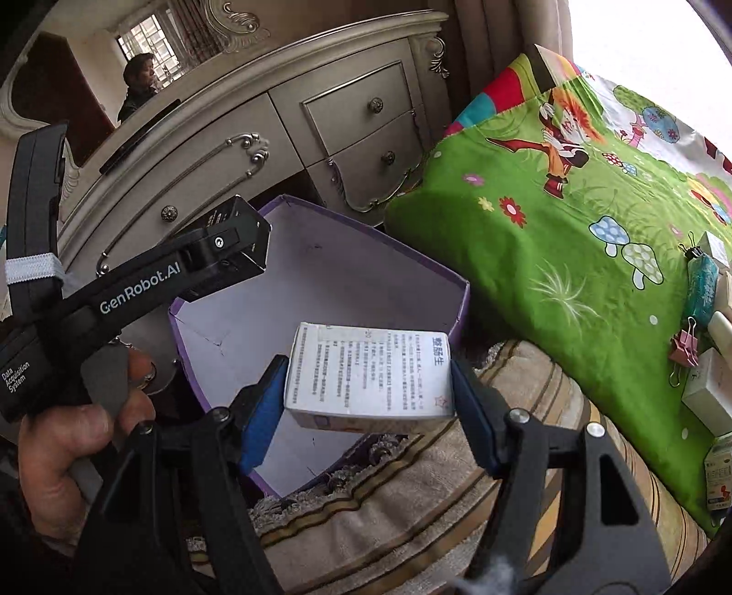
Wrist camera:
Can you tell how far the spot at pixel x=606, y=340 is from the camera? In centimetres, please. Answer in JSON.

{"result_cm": 16.1}

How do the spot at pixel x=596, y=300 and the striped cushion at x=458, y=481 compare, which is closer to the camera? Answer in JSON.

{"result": "striped cushion at x=458, y=481"}

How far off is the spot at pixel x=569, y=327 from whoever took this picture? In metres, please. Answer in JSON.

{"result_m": 0.178}

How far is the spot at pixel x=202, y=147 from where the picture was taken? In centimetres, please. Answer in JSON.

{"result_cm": 32.1}

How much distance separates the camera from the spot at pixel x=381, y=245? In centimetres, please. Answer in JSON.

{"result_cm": 28.9}

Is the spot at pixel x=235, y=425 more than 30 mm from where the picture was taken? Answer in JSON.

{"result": true}

